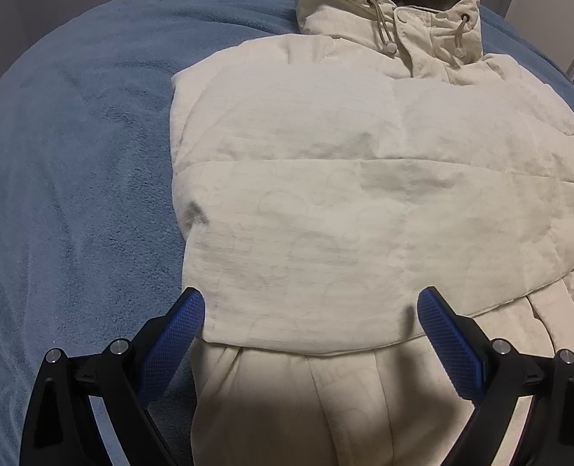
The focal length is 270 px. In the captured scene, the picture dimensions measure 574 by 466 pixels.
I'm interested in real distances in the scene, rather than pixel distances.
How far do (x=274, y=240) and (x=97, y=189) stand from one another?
0.177m

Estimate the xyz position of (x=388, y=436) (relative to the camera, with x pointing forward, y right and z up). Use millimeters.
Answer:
(100, 47, -103)

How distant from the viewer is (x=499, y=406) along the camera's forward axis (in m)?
0.039

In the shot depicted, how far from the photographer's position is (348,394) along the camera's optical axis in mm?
113

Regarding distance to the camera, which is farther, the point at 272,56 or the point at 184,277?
the point at 272,56

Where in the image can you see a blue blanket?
(70,148)

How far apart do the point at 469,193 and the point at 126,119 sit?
0.299 m

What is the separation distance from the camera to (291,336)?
0.117 m

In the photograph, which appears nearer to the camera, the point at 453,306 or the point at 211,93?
the point at 453,306

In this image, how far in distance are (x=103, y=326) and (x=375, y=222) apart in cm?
18.5

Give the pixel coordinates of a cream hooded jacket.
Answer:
(355, 191)

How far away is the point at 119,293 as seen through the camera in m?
0.158

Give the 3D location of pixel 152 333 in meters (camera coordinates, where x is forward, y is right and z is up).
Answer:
(0.080, -0.047, -0.035)

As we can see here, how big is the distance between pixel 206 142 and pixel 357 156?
0.088 metres

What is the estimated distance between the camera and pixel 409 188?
0.133 meters

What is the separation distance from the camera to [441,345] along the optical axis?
8.3 cm

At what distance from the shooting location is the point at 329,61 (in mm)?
222

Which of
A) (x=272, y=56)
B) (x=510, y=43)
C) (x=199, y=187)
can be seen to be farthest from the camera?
(x=510, y=43)

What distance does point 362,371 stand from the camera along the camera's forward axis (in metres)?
0.120
